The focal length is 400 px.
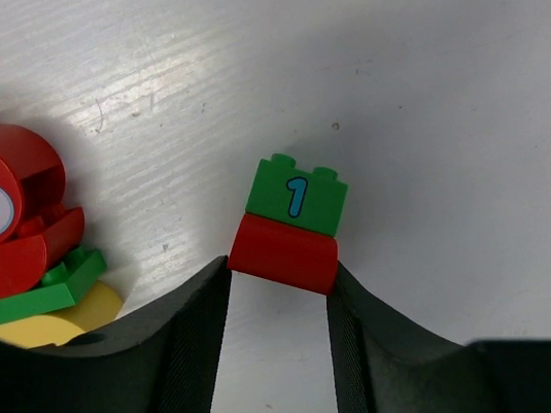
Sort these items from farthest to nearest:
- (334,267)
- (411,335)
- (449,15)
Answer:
(449,15)
(334,267)
(411,335)

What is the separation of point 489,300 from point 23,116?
0.22 m

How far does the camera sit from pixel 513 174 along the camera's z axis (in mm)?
170

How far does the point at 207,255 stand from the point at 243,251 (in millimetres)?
57

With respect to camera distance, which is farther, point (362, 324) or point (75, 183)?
point (75, 183)

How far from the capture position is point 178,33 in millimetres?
150

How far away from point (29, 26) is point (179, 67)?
54mm

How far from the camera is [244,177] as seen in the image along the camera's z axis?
0.17 metres

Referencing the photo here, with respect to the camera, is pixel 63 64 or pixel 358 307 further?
pixel 63 64

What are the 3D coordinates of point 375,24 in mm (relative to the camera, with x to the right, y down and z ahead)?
(38, -69, 151)

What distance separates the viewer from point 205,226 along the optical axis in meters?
0.17

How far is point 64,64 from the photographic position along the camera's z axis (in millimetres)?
152

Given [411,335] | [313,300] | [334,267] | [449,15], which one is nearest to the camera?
[411,335]

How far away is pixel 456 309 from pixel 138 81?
173 millimetres

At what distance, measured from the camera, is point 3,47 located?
15.0 centimetres

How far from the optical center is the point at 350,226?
0.17 m

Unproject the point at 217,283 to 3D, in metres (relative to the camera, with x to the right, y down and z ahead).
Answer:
(-0.017, 0.023, 0.123)

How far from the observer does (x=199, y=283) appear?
11.5cm

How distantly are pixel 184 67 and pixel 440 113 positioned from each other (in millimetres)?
102

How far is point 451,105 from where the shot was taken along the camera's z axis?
161 mm

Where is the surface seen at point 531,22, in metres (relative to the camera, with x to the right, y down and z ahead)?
(0.100, -0.072, 0.153)

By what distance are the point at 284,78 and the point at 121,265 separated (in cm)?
10.5
